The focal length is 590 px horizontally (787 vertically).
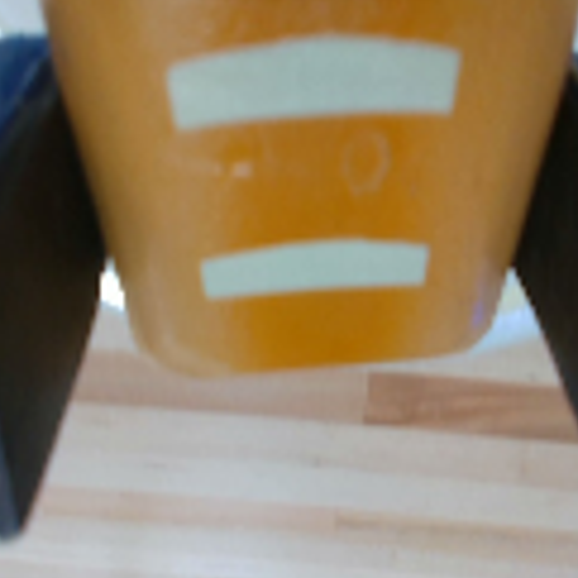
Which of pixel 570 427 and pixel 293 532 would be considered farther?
pixel 293 532

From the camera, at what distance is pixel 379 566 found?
1.180 feet

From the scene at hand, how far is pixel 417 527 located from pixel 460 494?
0.125ft

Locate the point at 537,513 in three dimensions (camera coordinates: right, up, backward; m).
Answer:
(0.126, -0.085, -0.300)

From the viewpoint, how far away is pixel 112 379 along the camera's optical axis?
0.807 feet

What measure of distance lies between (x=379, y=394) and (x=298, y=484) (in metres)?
0.079

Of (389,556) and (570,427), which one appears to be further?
(389,556)

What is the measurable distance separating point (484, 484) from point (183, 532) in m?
0.171

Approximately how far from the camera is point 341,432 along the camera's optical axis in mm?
260

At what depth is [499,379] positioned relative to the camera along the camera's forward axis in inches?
8.82

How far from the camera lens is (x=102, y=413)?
0.869 feet

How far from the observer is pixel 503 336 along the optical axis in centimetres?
20.2

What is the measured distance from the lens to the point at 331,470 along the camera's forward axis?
284mm

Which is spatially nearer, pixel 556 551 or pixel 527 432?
pixel 527 432

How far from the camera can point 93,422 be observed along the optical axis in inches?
10.64

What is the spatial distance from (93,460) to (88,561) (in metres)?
0.122

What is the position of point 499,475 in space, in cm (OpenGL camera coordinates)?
(9.8, -6.5, -27.5)

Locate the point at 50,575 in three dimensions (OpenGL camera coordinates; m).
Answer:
(-0.163, -0.147, -0.407)

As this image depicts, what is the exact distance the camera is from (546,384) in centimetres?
22.5

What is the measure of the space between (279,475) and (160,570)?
14.6 cm

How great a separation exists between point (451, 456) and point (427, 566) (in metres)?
0.111
